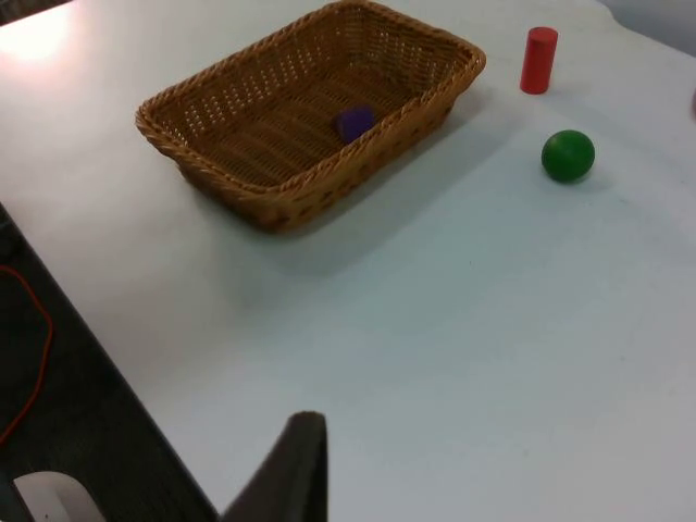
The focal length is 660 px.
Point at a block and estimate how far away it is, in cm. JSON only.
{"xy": [352, 122], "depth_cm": 61.6}
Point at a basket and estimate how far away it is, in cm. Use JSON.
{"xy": [370, 143], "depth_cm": 54.8}
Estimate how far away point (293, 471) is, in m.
0.092
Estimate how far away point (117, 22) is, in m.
0.832
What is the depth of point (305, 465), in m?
0.094
